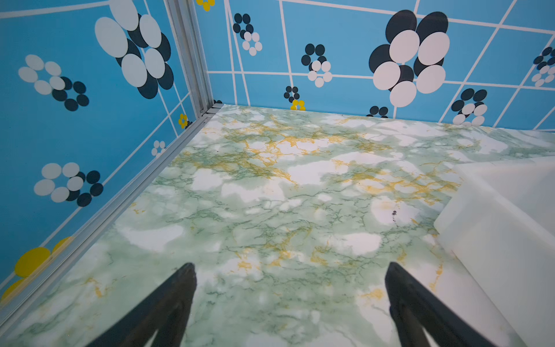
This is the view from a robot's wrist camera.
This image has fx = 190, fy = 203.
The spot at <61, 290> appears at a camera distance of 16.5 centimeters.
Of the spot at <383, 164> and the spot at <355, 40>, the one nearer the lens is the spot at <383, 164>.
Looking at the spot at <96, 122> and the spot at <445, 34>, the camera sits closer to the spot at <96, 122>.
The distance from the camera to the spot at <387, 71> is 42.4 centimeters.
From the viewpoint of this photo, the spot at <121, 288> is 16.7 centimeters away.
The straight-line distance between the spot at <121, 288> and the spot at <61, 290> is 4.9 centimeters.
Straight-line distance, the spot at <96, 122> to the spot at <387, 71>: 51.9 centimeters.
